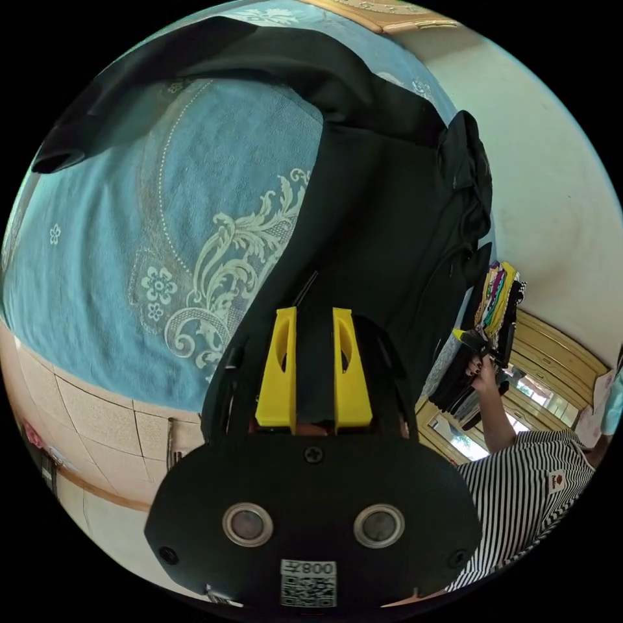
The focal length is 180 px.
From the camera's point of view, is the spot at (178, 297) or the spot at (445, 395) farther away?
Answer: the spot at (445, 395)
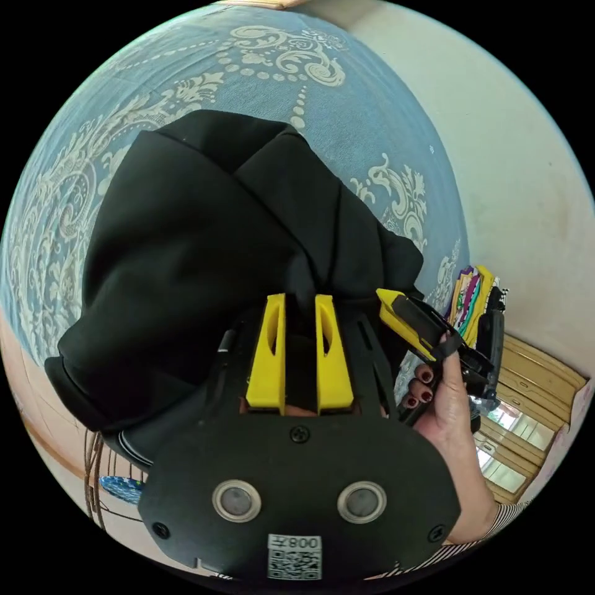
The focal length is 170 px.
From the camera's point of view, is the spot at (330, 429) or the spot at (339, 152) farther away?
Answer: the spot at (339, 152)
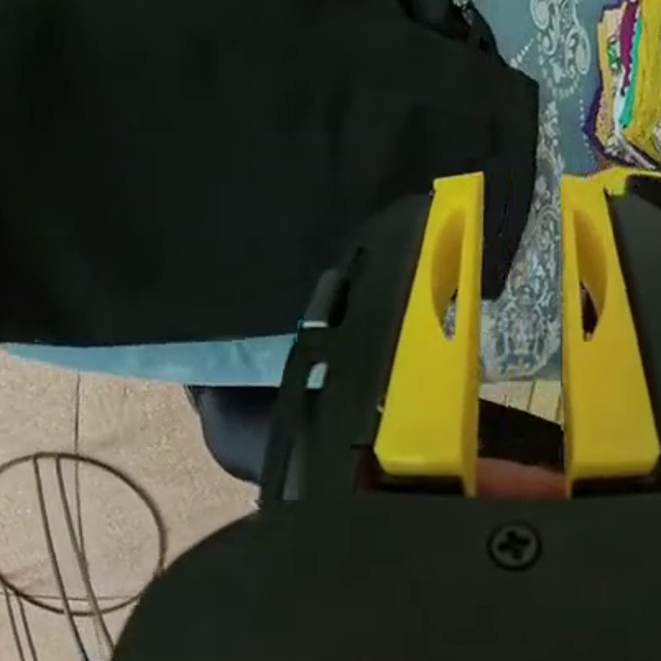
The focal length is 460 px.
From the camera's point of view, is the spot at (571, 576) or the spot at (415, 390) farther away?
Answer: the spot at (415, 390)
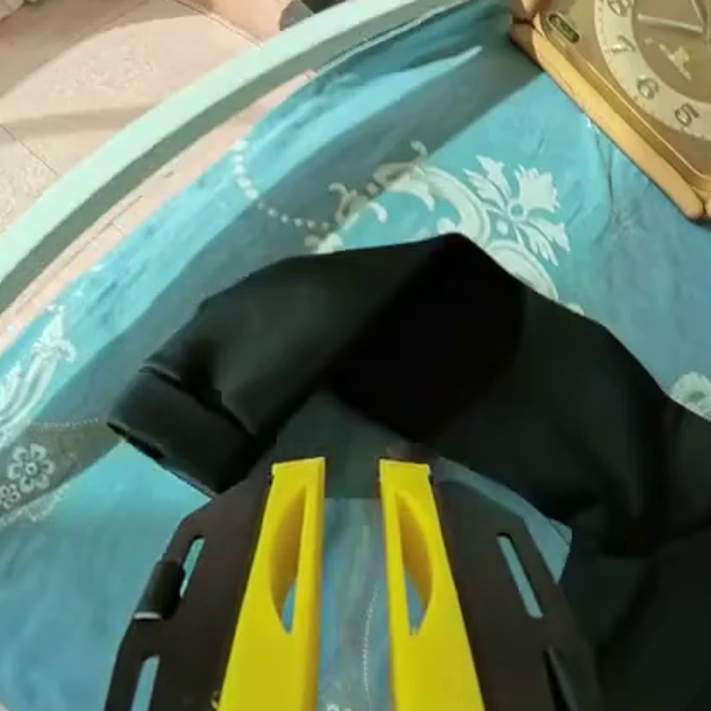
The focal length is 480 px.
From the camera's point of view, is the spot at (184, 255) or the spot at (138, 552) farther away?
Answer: the spot at (184, 255)
